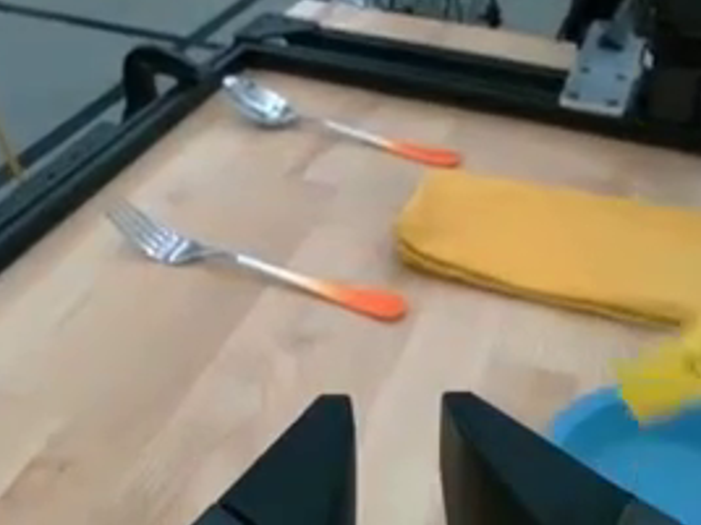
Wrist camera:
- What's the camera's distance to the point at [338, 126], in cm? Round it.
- Approximately 71 cm.
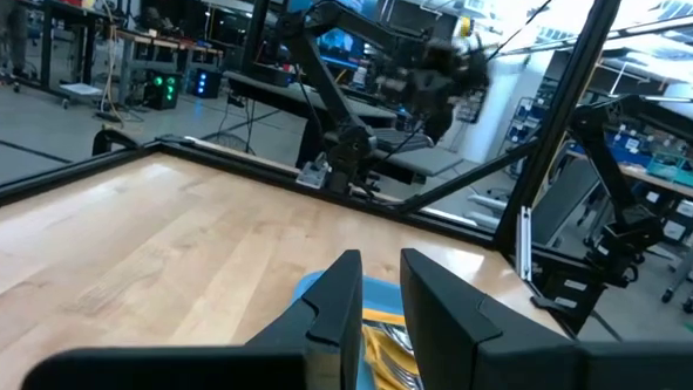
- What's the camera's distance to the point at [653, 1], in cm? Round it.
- Approximately 404 cm.
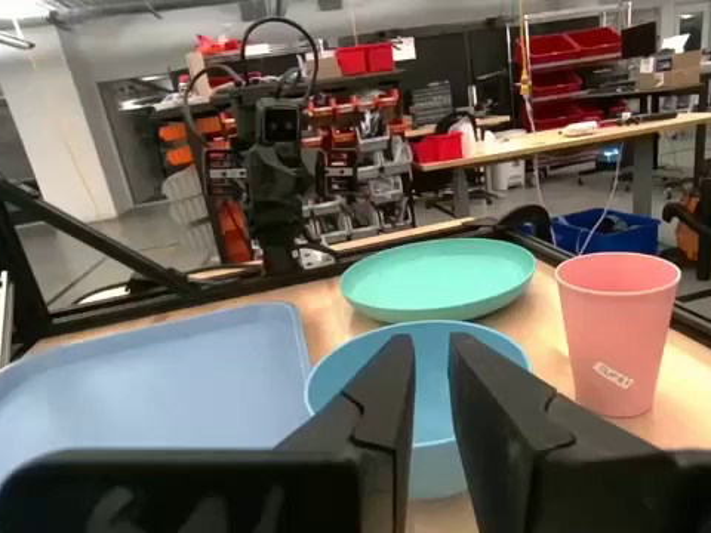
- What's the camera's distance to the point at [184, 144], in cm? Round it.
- Approximately 274 cm.
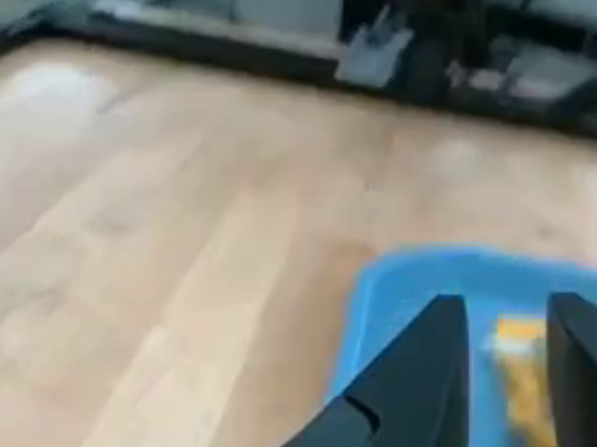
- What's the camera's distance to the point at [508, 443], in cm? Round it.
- Approximately 35 cm.
